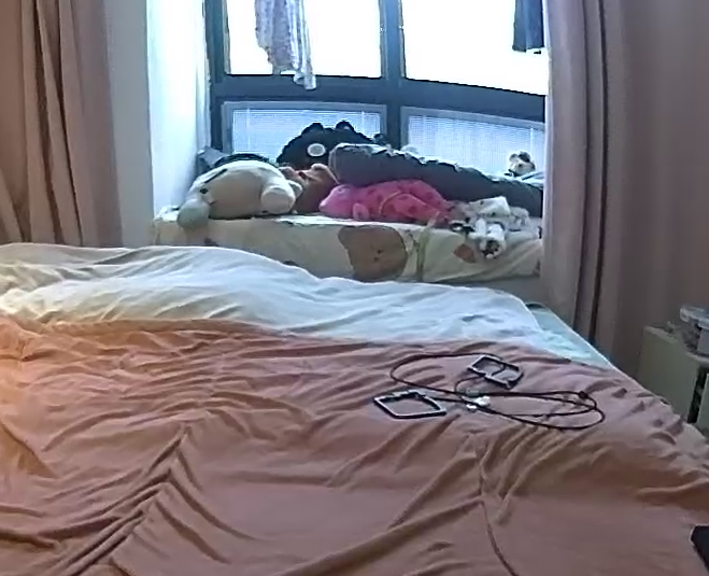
(1) What distance separates the orange bedspread at (199, 529) from the camera? (Unit: metres)
Solution: 0.49 meters
(2) What's the camera depth reading for point (11, 420)? (Unit: metres)
Solution: 0.70 meters
(3) distance camera point (288, 500)
(Unit: metres)
Solution: 0.54 meters
(4) What is the distance between the camera and point (223, 212)? (Unit: metres)
Solution: 1.65 meters
(5) How far is point (260, 306) from me, looking through this camera? (Unit: metres)
Solution: 1.08 meters
